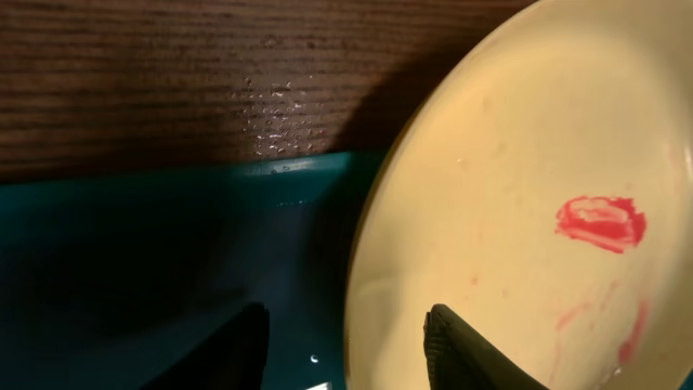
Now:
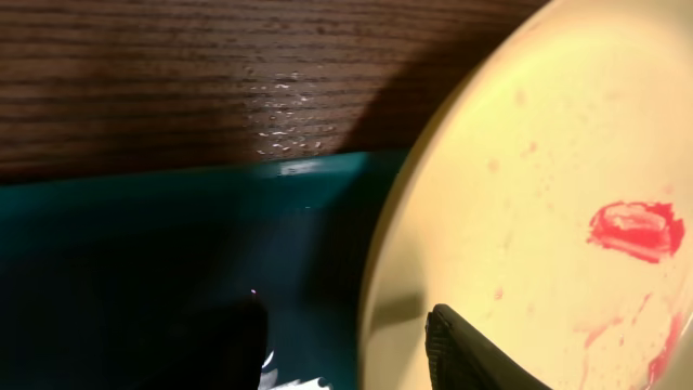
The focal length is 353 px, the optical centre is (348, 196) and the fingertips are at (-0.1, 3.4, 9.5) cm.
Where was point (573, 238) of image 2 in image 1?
[541, 230]
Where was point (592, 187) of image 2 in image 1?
[558, 184]
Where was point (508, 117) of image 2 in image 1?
[477, 121]
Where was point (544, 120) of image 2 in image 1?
[511, 124]
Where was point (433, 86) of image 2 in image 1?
[410, 93]
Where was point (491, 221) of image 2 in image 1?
[465, 215]
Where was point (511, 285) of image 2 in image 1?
[486, 271]
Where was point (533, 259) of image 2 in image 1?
[506, 250]
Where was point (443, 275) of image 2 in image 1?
[421, 262]
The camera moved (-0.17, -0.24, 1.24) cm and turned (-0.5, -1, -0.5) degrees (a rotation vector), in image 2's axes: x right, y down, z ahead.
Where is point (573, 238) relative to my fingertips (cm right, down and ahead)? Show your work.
Match in image 1: (541, 230)
Lens distortion: small
With the camera's turn undone = (541, 230) rotated by (0.5, 1, 0.5) degrees = (549, 229)
Disparity in x = 549 - 573 = -24 px
Pixels from centre = 549 - 348 = 201 px
Depth = (focal length * move right - pixels from centre * move ahead) / disparity = (353 * (-0.17) - 201 * 1.24) / (-24) = (-60.01 - 249.24) / (-24) = -309.25 / (-24) = 12.9 cm
Right of the camera = (x - centre x) * depth / focal length = (573 - 348) * 12.9 / 353 = 8.2 cm
Down from the camera = (y - centre y) * depth / focal length = (238 - 196) * 12.9 / 353 = 1.5 cm
From the fingertips = (right, down, depth) - fingertips = (8.2, 1.5, 12.9) - (-0.1, 3.4, 9.5) = (8.3, -1.9, 3.4) cm
Would the fingertips close on that exact spot? no
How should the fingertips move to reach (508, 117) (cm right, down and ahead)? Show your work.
Match in image 1: (477, 121)
Lens distortion: small
With the camera's turn undone = (477, 121) rotated by (0.5, 1, 0.5) degrees = (485, 118)
Disparity in x = 485 - 508 = -23 px
Pixels from centre = 485 - 348 = 137 px
Depth = (focal length * move right - pixels from centre * move ahead) / disparity = (353 * (-0.17) - 137 * 1.24) / (-23) = (-60.01 - 169.88) / (-23) = -229.89 / (-23) = 10.0 cm
Right of the camera = (x - centre x) * depth / focal length = (508 - 348) * 10.0 / 353 = 4.5 cm
Down from the camera = (y - centre y) * depth / focal length = (117 - 196) * 10.0 / 353 = -2.2 cm
From the fingertips = (right, down, depth) - fingertips = (4.5, -2.2, 10.0) - (-0.1, 3.4, 9.5) = (4.6, -5.6, 0.5) cm
Would the fingertips close on that exact spot? no
